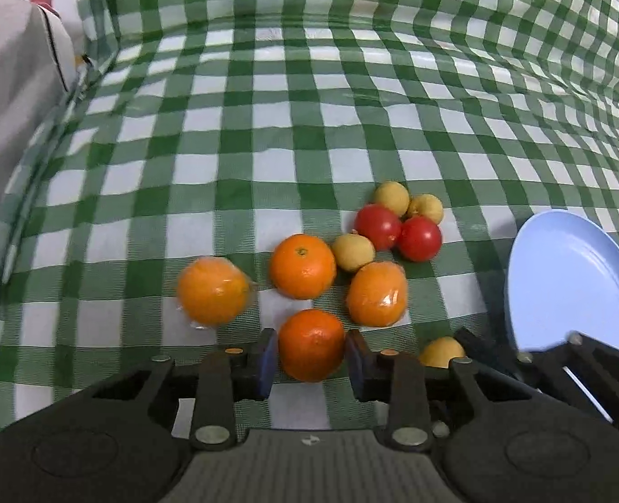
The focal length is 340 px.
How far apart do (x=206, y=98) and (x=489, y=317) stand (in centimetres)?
31.1

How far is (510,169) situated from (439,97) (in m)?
0.115

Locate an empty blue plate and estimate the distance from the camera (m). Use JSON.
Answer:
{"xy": [579, 279], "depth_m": 0.229}

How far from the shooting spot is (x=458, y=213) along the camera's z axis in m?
0.257

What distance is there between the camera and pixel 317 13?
366 millimetres

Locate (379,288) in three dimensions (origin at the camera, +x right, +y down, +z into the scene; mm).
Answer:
(40, 21, 188)

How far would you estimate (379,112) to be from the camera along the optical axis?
0.300 m

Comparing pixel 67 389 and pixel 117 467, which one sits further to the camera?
pixel 67 389

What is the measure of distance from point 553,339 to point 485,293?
7.2 centimetres

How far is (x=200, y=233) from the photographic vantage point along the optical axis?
0.221 m

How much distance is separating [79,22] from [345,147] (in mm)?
355

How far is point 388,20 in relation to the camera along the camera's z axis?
1.253 feet

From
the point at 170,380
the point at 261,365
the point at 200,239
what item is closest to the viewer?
the point at 170,380

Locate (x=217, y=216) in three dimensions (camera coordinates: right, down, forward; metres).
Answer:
(-0.065, -0.025, 0.229)

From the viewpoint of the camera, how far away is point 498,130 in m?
0.313

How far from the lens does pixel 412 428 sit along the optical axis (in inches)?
2.41

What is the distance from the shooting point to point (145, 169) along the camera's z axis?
0.795 ft

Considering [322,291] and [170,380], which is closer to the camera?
[170,380]
